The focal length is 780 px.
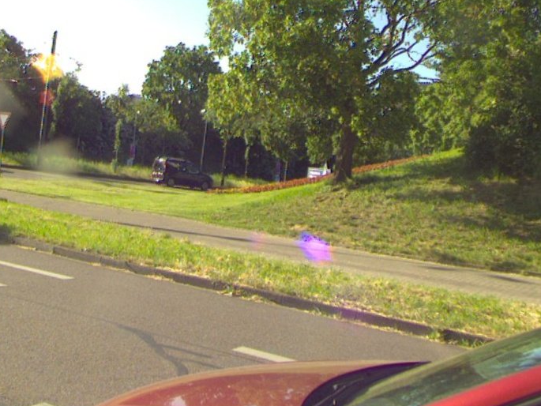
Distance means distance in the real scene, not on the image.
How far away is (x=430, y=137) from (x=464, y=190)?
3149 centimetres

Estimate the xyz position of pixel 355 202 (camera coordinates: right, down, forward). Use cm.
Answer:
(236, -3, 2298)

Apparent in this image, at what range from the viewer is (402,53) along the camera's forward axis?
25.8 metres

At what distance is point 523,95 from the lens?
74.2 ft

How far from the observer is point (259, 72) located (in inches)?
806

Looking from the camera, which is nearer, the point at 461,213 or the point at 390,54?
the point at 461,213

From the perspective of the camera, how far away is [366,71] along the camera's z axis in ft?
74.1

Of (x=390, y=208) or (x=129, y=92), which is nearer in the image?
(x=390, y=208)

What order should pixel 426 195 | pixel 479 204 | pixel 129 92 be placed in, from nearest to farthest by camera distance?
1. pixel 479 204
2. pixel 426 195
3. pixel 129 92

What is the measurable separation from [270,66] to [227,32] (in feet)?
12.4

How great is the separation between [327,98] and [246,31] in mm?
3155

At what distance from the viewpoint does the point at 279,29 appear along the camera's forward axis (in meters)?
20.4

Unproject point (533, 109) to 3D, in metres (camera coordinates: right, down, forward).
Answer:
(6.61, -2.34, 21.24)

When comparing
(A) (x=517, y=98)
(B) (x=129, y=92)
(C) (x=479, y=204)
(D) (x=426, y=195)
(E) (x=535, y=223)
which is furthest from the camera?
(B) (x=129, y=92)

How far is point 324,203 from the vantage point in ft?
77.1

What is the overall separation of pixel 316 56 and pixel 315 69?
0.35m

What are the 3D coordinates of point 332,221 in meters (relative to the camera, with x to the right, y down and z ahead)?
(1.57, 0.46, 21.51)

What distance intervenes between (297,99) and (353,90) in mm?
1549

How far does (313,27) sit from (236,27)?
116 inches

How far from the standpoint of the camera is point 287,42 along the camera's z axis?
19764 mm

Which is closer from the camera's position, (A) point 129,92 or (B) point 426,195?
(B) point 426,195

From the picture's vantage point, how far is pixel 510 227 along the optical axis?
19.4 meters

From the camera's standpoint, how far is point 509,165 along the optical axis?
897 inches
